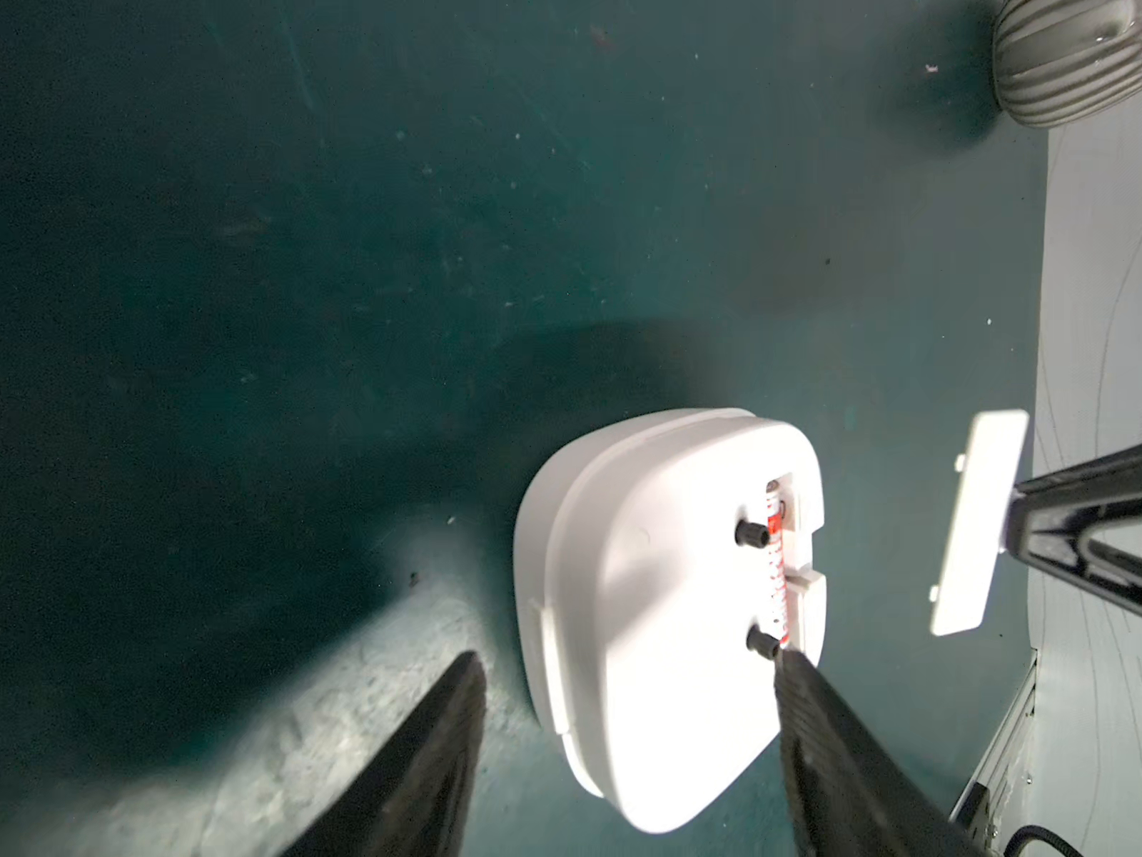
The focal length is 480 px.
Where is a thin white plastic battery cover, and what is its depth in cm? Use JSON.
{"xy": [978, 520], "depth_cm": 12.4}
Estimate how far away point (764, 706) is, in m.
0.13
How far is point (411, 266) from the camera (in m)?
0.10
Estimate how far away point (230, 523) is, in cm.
8.5
